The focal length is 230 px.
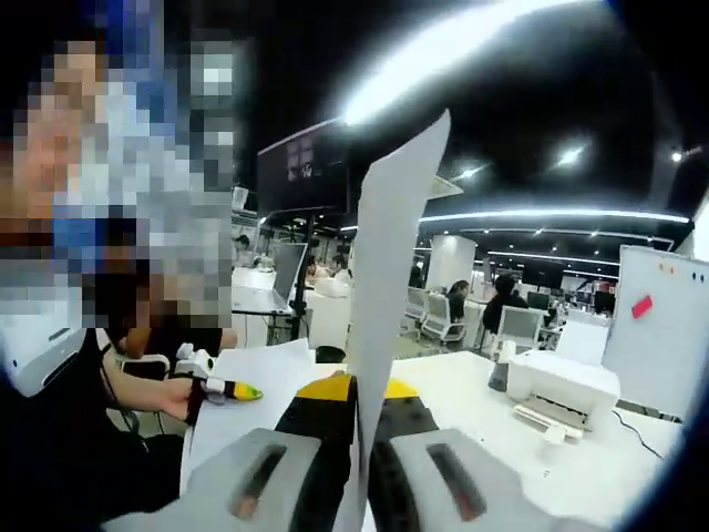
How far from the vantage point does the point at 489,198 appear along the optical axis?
3.346 m

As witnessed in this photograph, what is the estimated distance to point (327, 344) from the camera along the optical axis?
7.073ft

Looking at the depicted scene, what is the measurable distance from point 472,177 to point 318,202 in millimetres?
3047

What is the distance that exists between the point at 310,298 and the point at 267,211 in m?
1.164

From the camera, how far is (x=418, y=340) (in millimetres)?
3625

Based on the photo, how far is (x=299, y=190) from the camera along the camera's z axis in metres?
0.851

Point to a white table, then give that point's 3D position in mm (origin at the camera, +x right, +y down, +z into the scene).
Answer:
(465, 405), at (321, 398, 541)

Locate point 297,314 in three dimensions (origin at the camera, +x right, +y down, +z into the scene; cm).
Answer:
(-22.5, 17.5, 87.0)

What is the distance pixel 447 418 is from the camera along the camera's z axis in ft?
1.558

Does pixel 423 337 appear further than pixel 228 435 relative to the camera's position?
Yes

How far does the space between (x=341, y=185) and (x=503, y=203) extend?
12.289 ft

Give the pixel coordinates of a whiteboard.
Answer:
[657, 321]

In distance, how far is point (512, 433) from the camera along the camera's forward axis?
37.1 cm

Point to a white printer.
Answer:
(559, 386)

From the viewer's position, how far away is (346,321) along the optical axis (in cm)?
221.8

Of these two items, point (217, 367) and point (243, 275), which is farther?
point (243, 275)

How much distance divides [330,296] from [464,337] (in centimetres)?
232.9

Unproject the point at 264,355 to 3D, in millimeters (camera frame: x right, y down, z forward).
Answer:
(-196, 185, 448)

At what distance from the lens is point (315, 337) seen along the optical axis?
2097 millimetres

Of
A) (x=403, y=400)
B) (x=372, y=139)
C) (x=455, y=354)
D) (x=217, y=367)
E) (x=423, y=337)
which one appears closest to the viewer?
(x=403, y=400)
